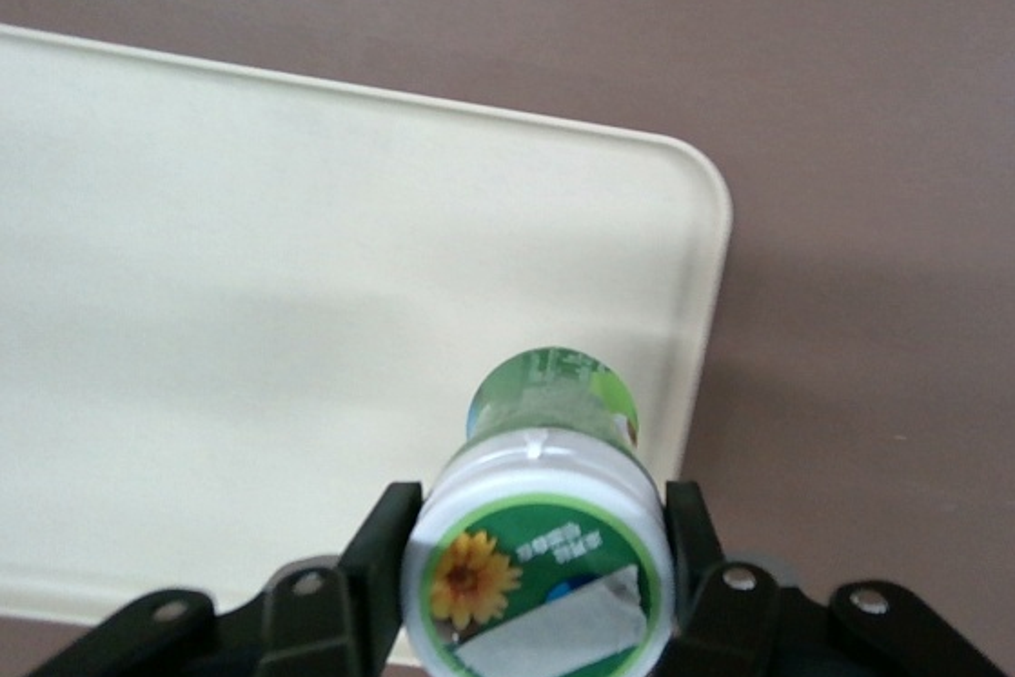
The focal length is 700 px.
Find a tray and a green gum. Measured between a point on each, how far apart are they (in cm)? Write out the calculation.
Tray: at (275, 320), depth ≈ 31.0 cm
Green gum: at (540, 530), depth ≈ 13.0 cm
Gap in the image plane ≈ 13.3 cm
Depth gap = 31.0 - 13.0 = 18.0 cm
Distance = √(gap in the image plane² + depth gap²) = √(13.3² + 18.0²) = 22.4 cm
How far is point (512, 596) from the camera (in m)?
0.13
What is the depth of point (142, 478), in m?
0.33
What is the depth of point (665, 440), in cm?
32.5
